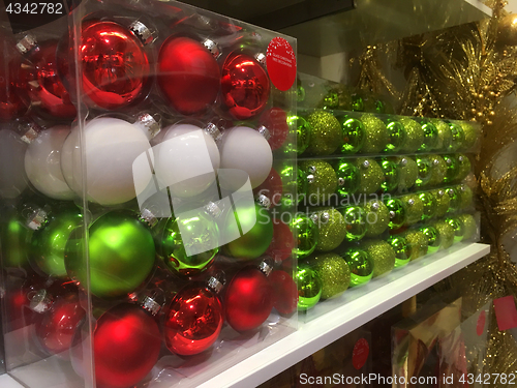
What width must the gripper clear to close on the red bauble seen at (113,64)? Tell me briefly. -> To fit around the red bauble seen at (113,64), the fingers should spread 6.5 cm.
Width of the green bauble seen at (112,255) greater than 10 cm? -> nope
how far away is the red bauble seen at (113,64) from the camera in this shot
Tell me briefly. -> The depth of the red bauble seen at (113,64) is 39.8 cm.
